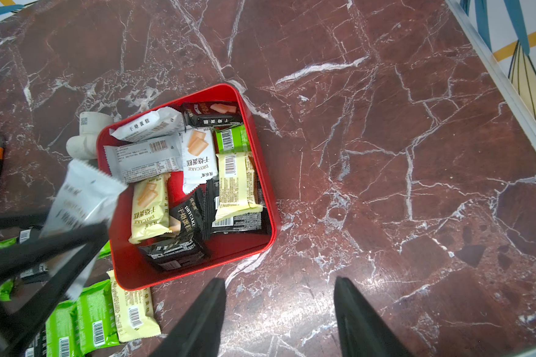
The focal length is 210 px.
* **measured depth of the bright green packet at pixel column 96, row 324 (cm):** 27.1
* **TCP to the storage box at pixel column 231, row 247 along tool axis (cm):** 13.6
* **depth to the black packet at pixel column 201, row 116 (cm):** 23.2
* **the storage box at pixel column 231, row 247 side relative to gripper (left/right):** left
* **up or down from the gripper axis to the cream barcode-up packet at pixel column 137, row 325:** down
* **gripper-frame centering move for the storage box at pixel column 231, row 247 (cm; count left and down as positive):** +6.3, +11.7
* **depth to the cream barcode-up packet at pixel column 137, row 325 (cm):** 26.6
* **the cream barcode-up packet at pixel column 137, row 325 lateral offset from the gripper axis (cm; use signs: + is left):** +18.3
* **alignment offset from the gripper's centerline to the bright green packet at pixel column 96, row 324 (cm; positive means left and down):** +23.9, +20.2
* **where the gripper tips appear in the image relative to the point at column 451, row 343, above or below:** above
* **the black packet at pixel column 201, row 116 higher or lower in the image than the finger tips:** higher
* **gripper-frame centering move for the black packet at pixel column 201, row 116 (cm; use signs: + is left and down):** +8.9, -3.4
